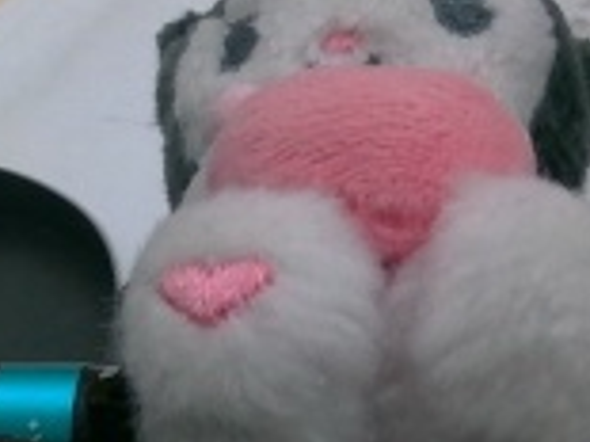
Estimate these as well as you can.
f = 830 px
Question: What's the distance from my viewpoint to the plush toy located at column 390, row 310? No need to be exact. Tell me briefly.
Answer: About 67 millimeters from the camera.

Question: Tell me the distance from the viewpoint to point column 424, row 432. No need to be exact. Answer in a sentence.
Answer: It's roughly 63 millimeters from the lens.

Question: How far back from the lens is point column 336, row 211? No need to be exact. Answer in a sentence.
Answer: It's 71 millimeters away.

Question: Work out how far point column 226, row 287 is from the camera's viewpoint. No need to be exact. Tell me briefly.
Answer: 66 millimeters or so.

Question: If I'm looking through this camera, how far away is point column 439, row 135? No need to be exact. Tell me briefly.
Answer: 75 millimeters.

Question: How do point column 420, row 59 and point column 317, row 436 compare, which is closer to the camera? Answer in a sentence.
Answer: It looks like point column 317, row 436 is nearer.

